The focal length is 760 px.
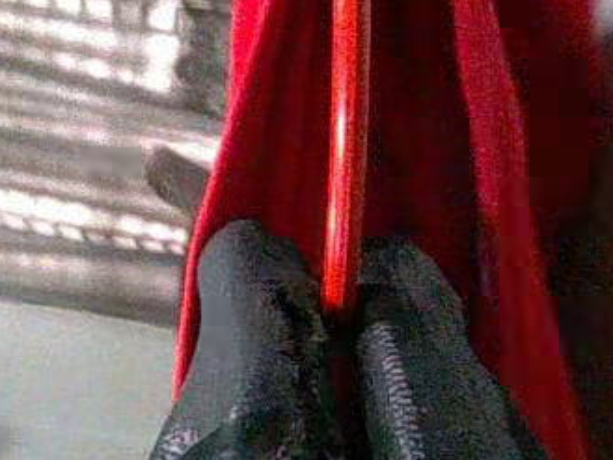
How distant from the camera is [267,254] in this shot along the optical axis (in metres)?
0.09

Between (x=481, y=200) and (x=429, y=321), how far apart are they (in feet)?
0.16

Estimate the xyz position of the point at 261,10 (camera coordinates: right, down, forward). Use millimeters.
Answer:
(-8, -36, 121)

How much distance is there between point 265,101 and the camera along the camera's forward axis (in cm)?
12.4

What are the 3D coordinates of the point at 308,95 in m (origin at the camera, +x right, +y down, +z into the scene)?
(0.000, -0.022, 0.126)

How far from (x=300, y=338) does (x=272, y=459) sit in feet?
0.05

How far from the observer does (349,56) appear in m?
0.09

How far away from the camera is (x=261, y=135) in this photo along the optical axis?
4.87 inches

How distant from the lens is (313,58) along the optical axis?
0.409 feet

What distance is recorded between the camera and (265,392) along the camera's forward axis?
64 mm

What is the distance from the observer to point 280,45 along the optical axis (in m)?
0.12

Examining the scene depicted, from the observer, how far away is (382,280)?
0.08 metres

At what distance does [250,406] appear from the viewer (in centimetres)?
6.2

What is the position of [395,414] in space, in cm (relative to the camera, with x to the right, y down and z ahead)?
(0.8, 1.6, 6.7)
